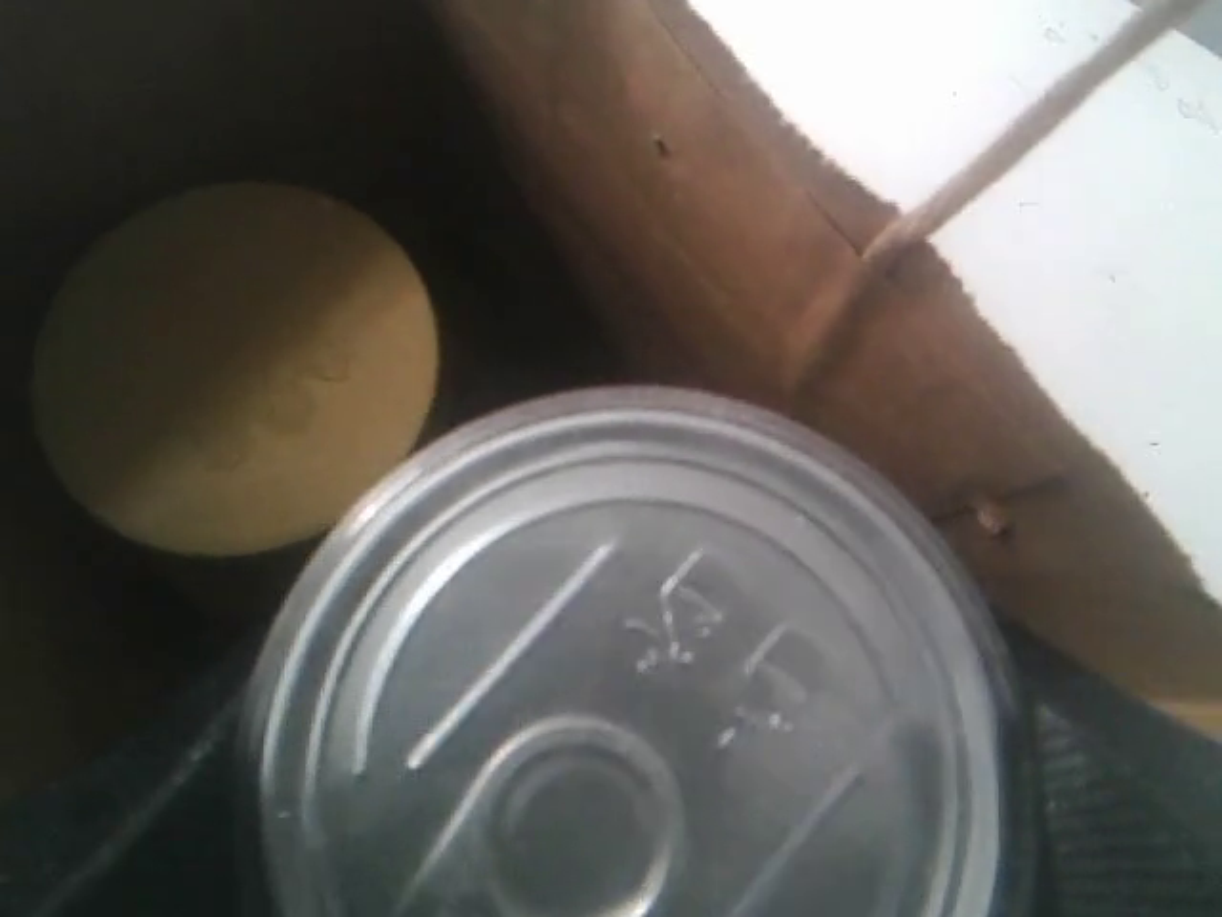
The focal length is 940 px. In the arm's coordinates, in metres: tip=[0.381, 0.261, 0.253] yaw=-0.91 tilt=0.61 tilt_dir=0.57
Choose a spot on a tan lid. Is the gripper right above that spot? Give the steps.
Tan lid: at (239, 363)
Where the gripper would land: (559, 665)
Error right in the image ≈ -0.079 m
Error up in the image ≈ 0.065 m
Image right, in the arm's axes = (cos(yaw), sin(yaw)) = (cos(-0.91), sin(-0.91)) = (0.614, -0.790)
Image up, in the arm's axes = (-sin(yaw), cos(yaw)) = (0.790, 0.614)
Move = error right × image right + error up × image up = -0.079 × (0.614, -0.790) + 0.065 × (0.790, 0.614) = (0.003, 0.102) m
Goal = tip + move = (0.381, 0.261) + (0.003, 0.102) = (0.384, 0.363) m
Length of the move = √(0.003² + 0.102²) = 0.102 m
Lined up (within 0.02 m)? 0.102 ≥ 0.02, so no
